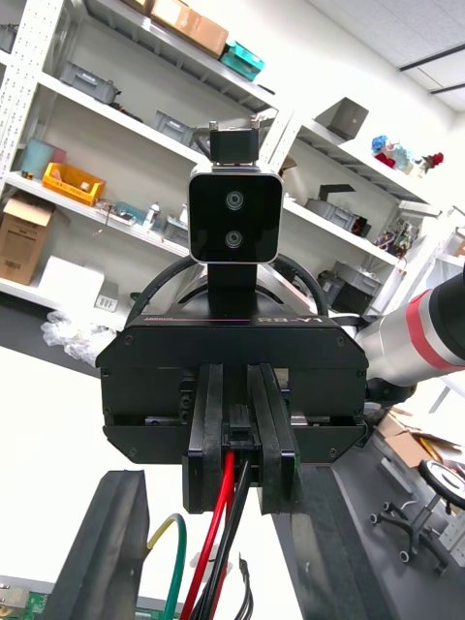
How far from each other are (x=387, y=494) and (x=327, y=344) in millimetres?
2763

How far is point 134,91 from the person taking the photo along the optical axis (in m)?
2.347

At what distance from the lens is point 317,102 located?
105.43 inches

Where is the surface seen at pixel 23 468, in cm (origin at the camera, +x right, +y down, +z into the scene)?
(-32.5, 25.3, 59.5)

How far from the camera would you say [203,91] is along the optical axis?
2.431m

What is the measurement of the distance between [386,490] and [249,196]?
2817mm

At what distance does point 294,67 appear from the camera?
8.421ft

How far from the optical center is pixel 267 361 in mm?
162

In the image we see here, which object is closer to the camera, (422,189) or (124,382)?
(124,382)

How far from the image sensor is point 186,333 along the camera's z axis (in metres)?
0.162

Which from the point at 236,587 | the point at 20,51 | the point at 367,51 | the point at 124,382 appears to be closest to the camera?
the point at 124,382

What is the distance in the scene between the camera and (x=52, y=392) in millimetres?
805

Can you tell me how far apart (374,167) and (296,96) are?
2.395ft

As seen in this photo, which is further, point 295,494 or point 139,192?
point 139,192

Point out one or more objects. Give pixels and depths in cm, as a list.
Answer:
- harness plug [237, 426]: 12.4 cm

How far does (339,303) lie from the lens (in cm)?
297.3

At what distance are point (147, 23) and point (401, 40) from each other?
5.615 feet

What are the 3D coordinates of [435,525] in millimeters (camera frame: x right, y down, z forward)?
(1243, 1312, 2266)
